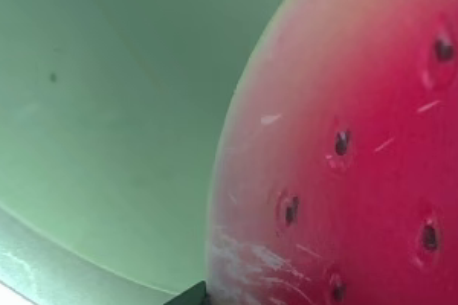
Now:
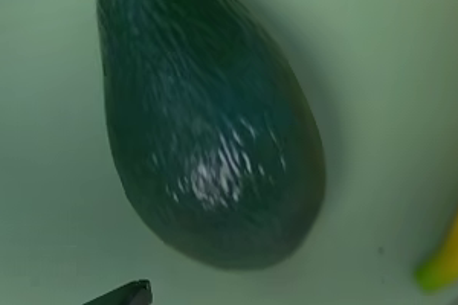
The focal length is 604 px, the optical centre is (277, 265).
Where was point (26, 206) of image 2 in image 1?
out of view
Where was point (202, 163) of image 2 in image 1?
out of view
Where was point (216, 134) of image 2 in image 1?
out of view
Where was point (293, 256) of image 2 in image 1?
out of view
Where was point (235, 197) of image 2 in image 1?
out of view
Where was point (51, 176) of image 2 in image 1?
out of view
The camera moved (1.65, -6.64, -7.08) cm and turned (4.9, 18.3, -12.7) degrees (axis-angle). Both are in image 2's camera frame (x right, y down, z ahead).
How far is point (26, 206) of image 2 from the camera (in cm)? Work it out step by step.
Match in image 1: out of view, so can't triangulate
Depth ≈ 19.0 cm
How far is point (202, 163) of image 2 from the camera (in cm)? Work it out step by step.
Match in image 1: out of view, so can't triangulate
Depth ≈ 15.4 cm
